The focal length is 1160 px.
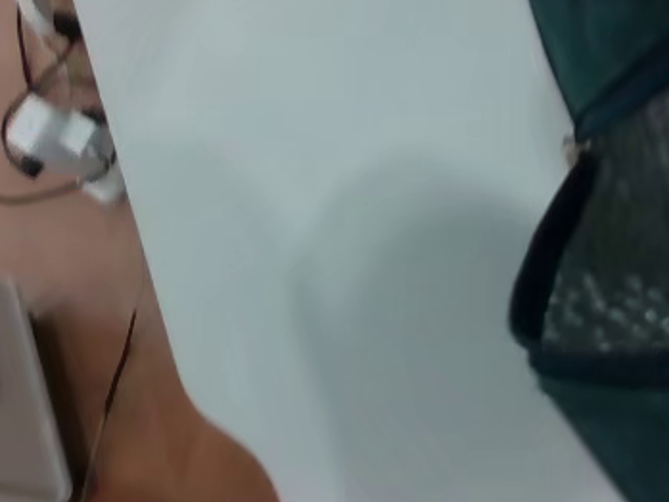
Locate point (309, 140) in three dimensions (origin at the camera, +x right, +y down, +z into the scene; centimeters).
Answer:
(-0.9, -4.1, 42.9)

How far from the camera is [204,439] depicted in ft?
4.719

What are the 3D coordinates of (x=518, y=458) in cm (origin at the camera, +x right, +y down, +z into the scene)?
(5.5, 6.2, 34.3)

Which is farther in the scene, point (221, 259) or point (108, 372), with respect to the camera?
point (108, 372)

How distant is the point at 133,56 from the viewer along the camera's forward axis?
1.629ft

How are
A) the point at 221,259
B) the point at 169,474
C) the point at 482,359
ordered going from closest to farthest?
1. the point at 482,359
2. the point at 221,259
3. the point at 169,474

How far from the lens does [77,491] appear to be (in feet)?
4.985

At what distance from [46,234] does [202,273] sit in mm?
1314

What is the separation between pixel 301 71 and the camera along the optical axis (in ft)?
1.451

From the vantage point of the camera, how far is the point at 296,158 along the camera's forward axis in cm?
42.9

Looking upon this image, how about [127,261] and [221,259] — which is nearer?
[221,259]

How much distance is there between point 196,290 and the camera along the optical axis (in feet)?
1.424

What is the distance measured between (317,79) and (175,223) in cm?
7.8

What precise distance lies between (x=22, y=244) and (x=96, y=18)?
4.117 feet

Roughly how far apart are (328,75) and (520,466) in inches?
6.66

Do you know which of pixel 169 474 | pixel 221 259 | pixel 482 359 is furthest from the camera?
pixel 169 474

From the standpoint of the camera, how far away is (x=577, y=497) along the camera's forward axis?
32.9 cm

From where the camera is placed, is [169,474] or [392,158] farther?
[169,474]

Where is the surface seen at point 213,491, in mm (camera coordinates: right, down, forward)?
(-146, 291, 1406)

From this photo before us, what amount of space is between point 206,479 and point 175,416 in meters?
0.101

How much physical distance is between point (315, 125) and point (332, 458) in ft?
0.413

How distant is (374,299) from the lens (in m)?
0.389

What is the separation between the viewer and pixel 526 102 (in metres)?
0.383
